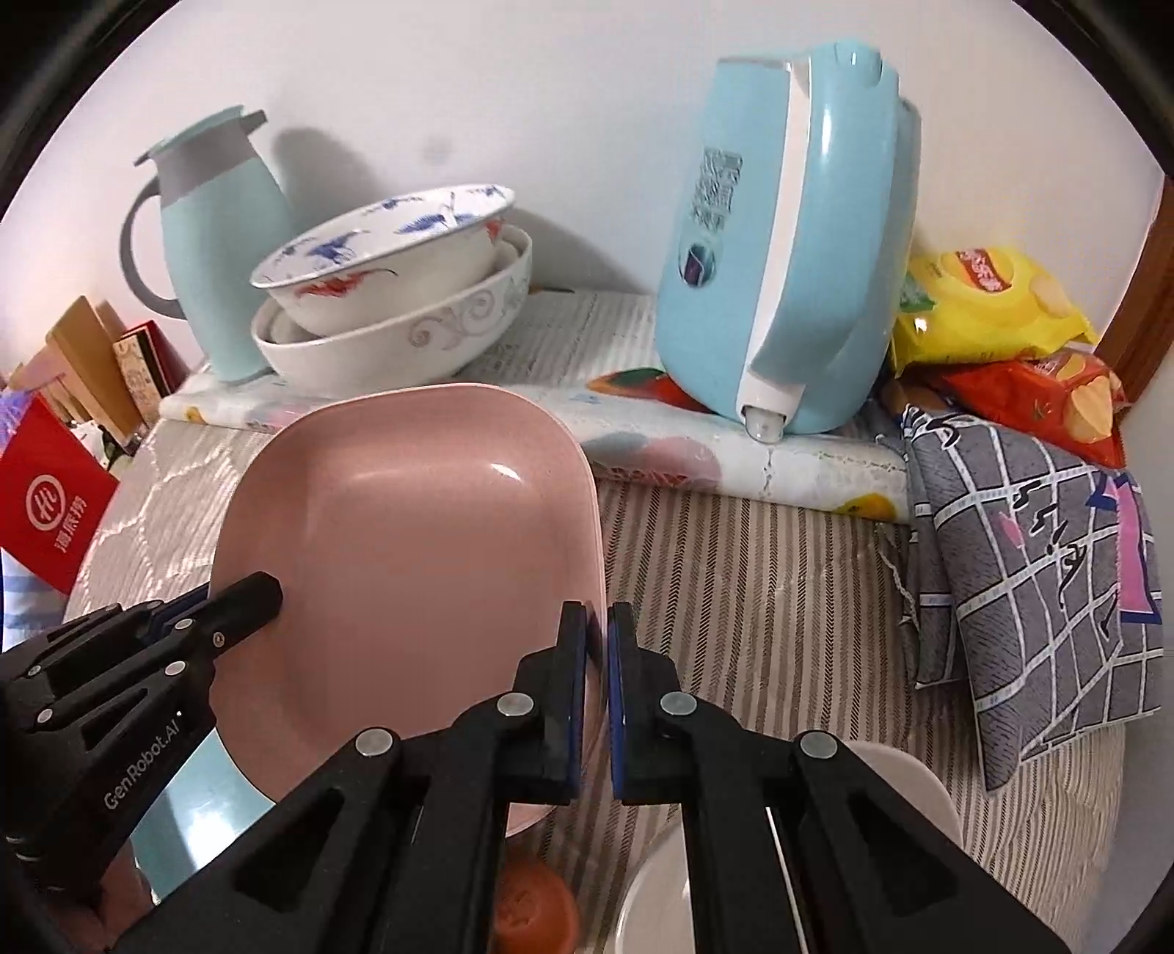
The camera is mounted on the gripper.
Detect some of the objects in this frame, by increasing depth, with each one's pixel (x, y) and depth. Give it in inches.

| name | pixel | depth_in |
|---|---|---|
| blue electric kettle | [784, 270] | 6.3 |
| white bowl | [360, 268] | 7.0 |
| white bowl | [425, 346] | 8.3 |
| rolled floral mat | [590, 359] | 11.5 |

